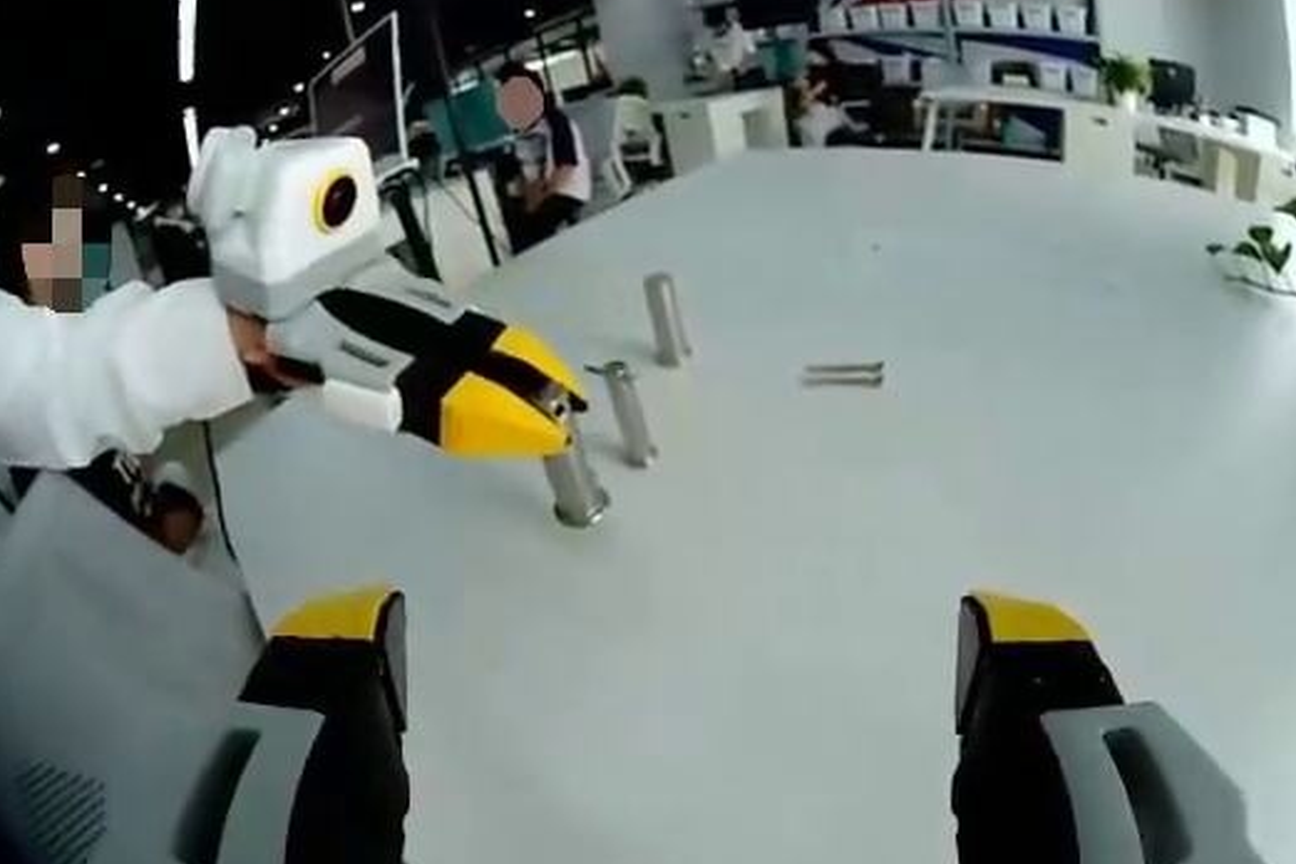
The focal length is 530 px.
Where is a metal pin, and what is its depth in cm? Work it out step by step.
Pixel: (659, 289)
Edge pixels: (654, 274), (677, 365)
Size in the image = √((677 - 654)² + (365 - 274)²) = 94 px
Real size ≈ 6.8 cm
Depth = focal length × real size / size in the image = 530 × 6.8 / 94 = 38.3 cm
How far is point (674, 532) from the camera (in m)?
0.245
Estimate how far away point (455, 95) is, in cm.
162.9
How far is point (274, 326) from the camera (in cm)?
17.0
